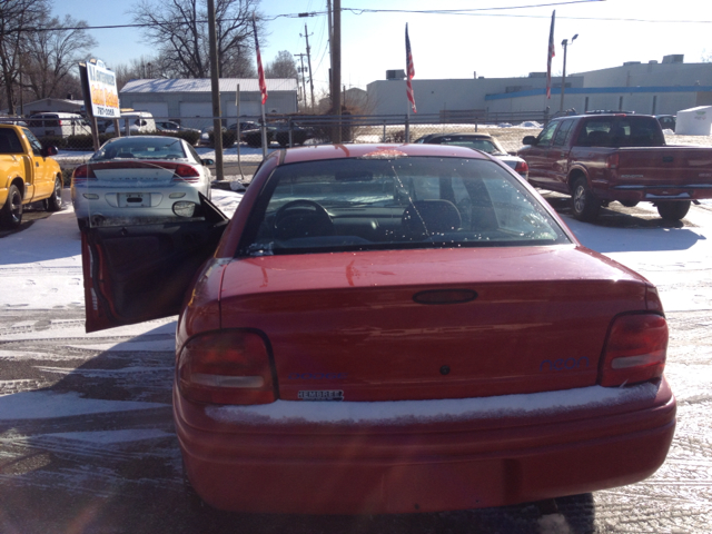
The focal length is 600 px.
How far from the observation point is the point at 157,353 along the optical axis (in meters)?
4.62

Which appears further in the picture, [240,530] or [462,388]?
[240,530]

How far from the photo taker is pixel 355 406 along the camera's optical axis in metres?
2.03

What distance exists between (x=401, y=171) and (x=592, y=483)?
178 cm

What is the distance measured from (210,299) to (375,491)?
85cm

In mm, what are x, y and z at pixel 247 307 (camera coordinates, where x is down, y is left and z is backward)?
(136, 365, -2027)

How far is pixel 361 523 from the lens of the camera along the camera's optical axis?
102 inches

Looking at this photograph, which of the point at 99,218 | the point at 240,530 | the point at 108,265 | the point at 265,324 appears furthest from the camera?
the point at 99,218

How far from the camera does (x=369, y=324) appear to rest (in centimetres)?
200

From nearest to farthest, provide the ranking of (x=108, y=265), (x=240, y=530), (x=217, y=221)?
1. (x=240, y=530)
2. (x=108, y=265)
3. (x=217, y=221)

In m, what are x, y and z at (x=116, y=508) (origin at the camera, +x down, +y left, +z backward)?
(1.09, 1.08, -2.71)

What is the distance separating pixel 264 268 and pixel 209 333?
38cm

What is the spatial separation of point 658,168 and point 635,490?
8.05 m

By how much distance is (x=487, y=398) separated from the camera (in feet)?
6.84

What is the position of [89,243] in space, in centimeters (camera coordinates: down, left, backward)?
(-13, 143, -323)

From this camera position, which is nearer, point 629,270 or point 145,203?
point 629,270

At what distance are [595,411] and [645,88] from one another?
61625 mm

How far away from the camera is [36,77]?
6444 cm

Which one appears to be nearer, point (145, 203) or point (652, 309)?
point (652, 309)

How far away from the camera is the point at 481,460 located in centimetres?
199

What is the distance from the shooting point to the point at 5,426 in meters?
3.49

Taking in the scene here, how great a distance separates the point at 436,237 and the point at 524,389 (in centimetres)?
84

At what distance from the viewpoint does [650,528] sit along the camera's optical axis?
2561 millimetres
